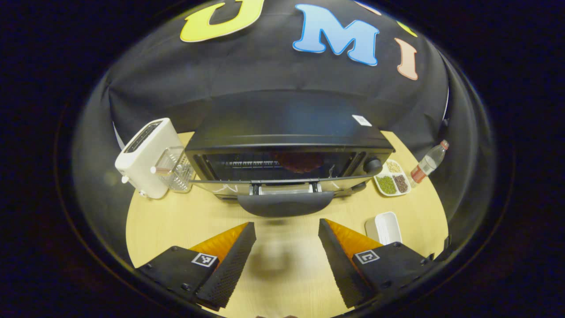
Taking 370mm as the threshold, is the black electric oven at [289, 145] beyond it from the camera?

No.

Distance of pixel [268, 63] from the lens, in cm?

Depth: 36.6cm.

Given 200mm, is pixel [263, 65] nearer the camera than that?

No.

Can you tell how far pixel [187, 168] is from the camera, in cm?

It's 33.3cm away.

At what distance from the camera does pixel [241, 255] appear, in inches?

Pixel [241, 255] sits about 3.5in away.

